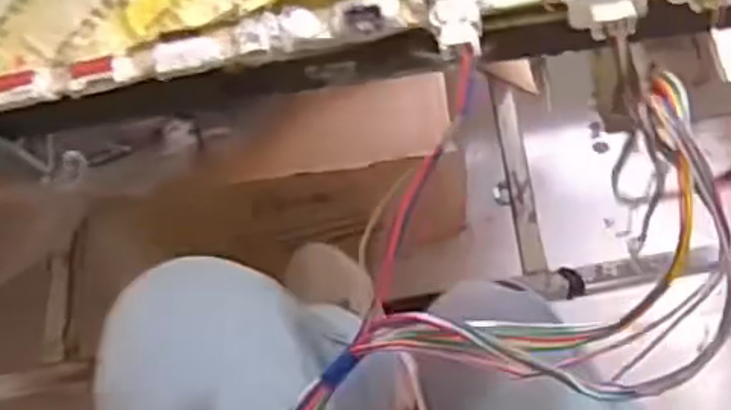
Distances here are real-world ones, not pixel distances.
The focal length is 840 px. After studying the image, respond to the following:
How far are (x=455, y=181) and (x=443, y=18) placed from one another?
82.9 centimetres

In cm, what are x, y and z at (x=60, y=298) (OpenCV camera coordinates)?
(-35.2, 10.8, 111.1)

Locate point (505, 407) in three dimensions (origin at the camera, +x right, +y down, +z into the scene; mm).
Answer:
(98, 139, 582)

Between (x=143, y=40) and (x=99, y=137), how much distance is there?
30.4cm

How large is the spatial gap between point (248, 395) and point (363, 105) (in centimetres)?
39.1

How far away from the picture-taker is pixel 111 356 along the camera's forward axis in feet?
1.727

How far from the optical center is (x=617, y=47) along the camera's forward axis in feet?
1.424

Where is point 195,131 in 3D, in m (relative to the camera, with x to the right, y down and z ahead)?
(-0.153, -0.071, 0.839)

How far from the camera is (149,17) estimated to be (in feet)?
1.651

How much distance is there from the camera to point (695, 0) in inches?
16.99

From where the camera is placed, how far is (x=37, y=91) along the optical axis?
0.501 m

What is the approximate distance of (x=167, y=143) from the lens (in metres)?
0.830

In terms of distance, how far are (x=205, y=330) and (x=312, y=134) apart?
0.356 meters

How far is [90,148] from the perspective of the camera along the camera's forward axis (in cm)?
78.1

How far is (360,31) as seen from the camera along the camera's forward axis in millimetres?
472

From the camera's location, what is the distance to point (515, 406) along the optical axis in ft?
1.886

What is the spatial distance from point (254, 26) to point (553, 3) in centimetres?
16.9
